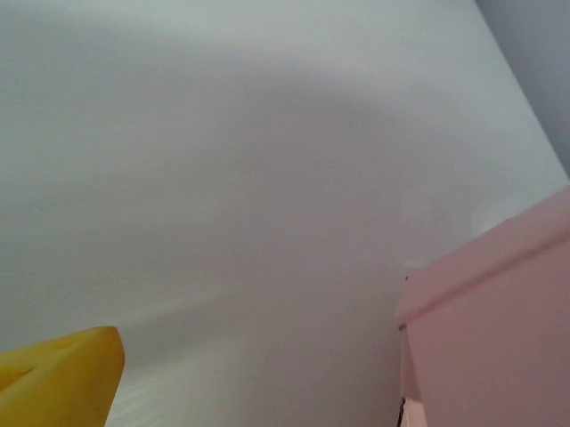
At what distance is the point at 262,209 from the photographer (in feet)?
0.71

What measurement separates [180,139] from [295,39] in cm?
15.9

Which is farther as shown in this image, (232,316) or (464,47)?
(464,47)

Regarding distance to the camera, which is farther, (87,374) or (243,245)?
(243,245)

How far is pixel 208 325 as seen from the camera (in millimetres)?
173

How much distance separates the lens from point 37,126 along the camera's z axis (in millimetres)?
161

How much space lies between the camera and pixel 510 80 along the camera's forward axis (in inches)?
23.93

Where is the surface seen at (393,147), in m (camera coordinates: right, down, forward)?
(0.103, -0.061, 0.323)

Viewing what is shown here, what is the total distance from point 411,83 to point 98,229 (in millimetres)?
357

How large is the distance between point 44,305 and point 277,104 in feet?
0.62

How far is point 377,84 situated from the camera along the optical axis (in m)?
0.35

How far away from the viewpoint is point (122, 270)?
160 mm

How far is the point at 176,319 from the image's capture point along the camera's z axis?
0.543 feet

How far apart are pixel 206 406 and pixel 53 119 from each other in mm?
154

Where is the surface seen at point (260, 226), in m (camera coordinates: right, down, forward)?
(-0.013, 0.008, 0.211)

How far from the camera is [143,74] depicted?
0.20 metres

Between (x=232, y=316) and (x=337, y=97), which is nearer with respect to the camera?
(x=232, y=316)
